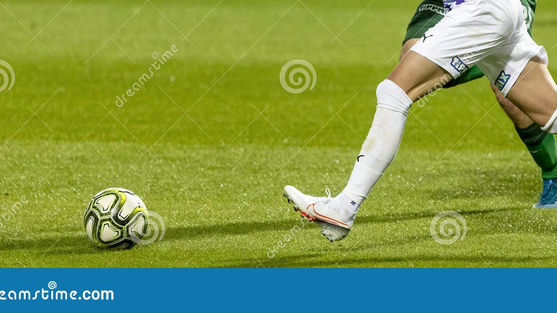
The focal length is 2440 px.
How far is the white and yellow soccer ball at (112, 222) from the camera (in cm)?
1032.8
